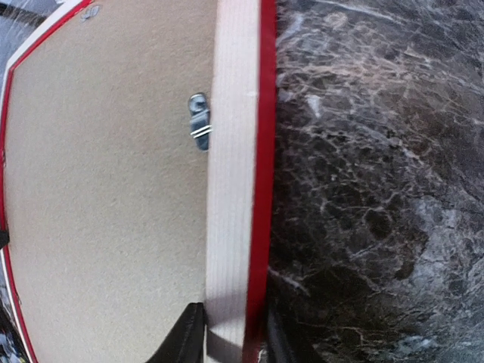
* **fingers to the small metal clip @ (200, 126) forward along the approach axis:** 38 mm
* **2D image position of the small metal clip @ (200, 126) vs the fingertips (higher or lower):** higher
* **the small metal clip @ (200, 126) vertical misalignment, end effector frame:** up: 64 mm
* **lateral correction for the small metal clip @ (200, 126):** left: 14 mm
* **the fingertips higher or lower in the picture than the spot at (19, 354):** higher
